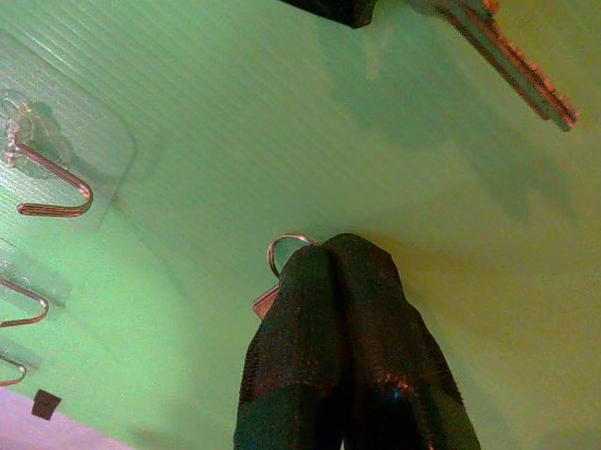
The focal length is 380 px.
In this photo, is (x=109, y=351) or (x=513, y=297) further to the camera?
(x=109, y=351)

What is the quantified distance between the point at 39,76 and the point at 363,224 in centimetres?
8.9

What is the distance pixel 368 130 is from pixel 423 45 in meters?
0.020

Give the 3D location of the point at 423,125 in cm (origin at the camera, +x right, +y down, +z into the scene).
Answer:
(2.6, -2.0, 8.1)

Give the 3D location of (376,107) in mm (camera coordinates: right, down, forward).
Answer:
(16, -24, 81)

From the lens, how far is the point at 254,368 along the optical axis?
0.065m

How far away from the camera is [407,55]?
2.86 inches

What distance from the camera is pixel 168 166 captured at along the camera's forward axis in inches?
4.00

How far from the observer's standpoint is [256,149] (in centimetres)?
9.3

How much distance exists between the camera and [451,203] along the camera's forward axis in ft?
0.296

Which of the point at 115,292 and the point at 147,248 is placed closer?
the point at 147,248

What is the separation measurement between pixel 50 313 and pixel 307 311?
162 millimetres

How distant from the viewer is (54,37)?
8.6cm

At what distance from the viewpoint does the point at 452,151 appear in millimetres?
83

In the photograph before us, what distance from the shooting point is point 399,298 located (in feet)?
0.245

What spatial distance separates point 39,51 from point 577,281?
14.2 cm

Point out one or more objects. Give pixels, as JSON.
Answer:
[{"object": "bare wire hook", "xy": [70, 176]}, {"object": "ring", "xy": [283, 251]}]

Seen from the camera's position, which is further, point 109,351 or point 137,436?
point 137,436
